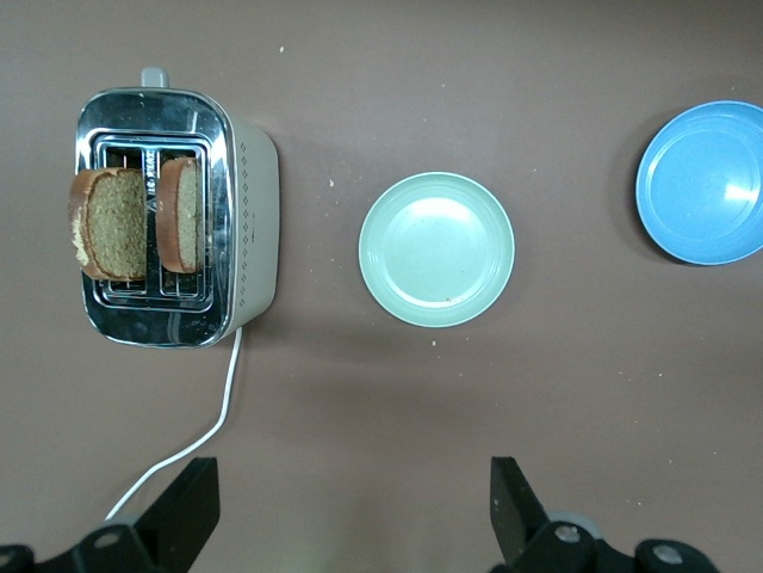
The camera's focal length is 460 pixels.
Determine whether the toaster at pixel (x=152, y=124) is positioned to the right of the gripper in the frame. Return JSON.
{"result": false}

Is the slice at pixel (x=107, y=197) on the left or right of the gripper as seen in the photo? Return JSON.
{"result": "left"}

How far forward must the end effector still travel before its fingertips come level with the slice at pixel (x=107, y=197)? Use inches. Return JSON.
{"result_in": 10.3}

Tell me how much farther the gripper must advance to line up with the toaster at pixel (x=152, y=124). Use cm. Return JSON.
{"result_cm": 27.6}

